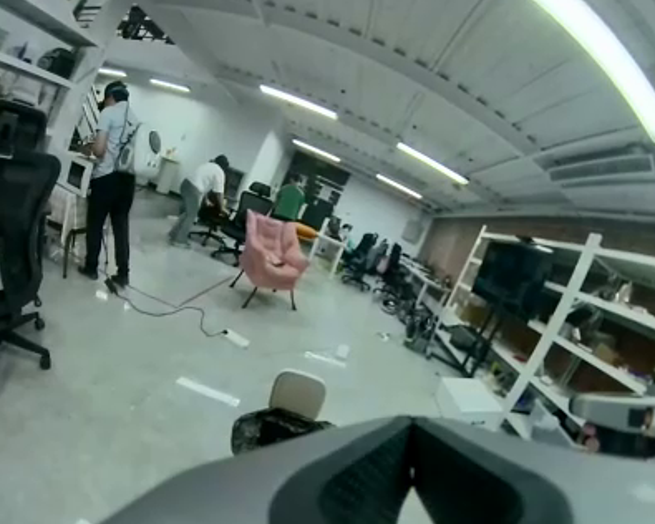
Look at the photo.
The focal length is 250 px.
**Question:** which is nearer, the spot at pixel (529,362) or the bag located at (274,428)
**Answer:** bag located at (274,428)

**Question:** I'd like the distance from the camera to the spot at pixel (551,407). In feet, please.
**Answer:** 4.1

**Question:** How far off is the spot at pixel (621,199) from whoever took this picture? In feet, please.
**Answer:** 4.5

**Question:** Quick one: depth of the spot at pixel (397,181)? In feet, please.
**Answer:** 17.4

